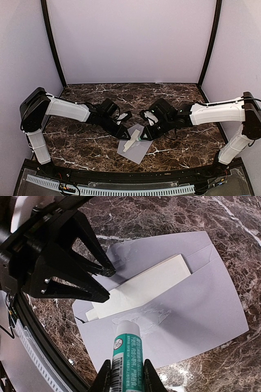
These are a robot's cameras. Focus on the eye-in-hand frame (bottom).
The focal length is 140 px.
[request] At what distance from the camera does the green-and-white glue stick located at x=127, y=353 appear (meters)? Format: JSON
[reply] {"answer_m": 0.089}
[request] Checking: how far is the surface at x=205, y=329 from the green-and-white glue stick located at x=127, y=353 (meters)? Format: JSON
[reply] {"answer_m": 0.103}
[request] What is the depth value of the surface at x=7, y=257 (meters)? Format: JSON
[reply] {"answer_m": 0.064}
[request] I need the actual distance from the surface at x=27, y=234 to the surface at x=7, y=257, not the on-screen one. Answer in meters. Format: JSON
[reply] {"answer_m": 0.022}
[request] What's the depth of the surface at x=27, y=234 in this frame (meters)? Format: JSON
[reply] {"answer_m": 0.076}
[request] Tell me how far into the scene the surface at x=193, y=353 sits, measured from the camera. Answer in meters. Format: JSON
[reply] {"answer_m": 0.144}
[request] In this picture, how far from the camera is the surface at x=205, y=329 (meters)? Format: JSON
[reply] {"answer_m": 0.140}
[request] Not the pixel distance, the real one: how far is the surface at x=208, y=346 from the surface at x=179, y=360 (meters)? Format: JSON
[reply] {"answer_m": 0.039}
